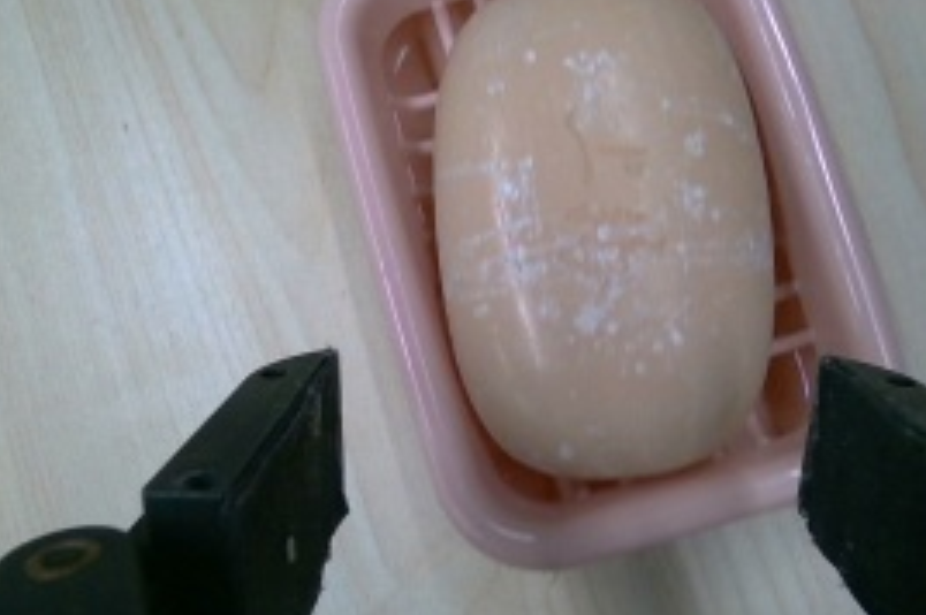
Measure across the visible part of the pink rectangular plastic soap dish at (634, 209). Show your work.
Real size ≈ 8.5 cm
Edges: (381, 279), (831, 155)
Size in the image = √((831 - 381)² + (279 - 155)²) = 467 px
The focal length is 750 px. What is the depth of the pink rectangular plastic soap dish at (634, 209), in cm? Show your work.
Depth = focal length · real size / size in the image = 750 · 8.5 / 467 = 13.7 cm
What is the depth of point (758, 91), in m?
0.141
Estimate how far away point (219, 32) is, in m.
0.179
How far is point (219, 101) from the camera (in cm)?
17.7
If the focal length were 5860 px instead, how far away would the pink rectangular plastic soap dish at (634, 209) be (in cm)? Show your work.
Depth = focal length · real size / size in the image = 5860 · 8.5 / 467 = 106.7 cm
